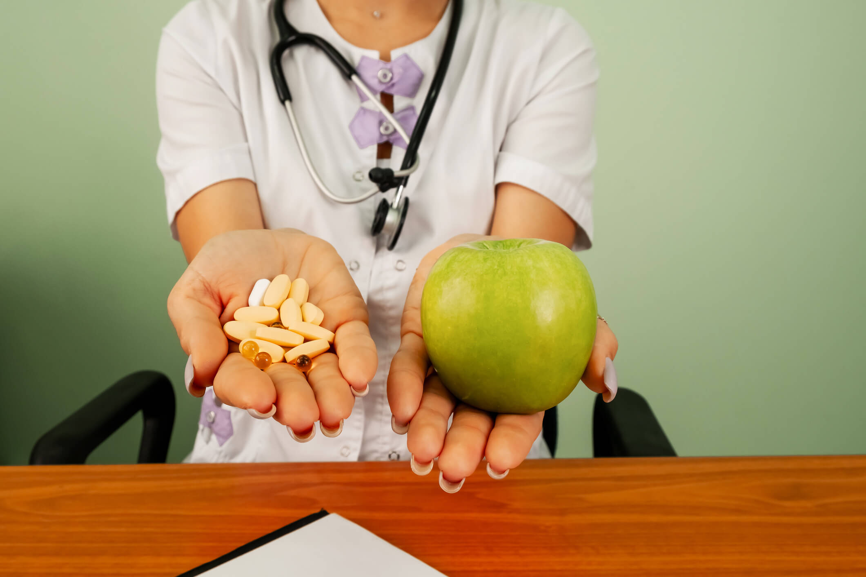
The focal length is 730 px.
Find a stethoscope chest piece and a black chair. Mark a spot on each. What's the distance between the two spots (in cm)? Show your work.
Stethoscope chest piece: pixel (390, 220), depth ≈ 60.5 cm
Black chair: pixel (160, 410), depth ≈ 62.7 cm
Offset in the image plane ≈ 25.8 cm
Depth offset = 62.7 − 60.5 = 2.2 cm
Straight-line distance = √(offset in the image plane² + depth offset²) = √(25.8² + 2.2²) = 25.9 cm
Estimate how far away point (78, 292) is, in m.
0.942
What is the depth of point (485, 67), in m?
0.685
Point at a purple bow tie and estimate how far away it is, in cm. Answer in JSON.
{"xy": [390, 76], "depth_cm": 65.4}
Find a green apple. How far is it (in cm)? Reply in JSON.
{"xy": [509, 323], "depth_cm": 38.9}
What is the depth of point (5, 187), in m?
0.914
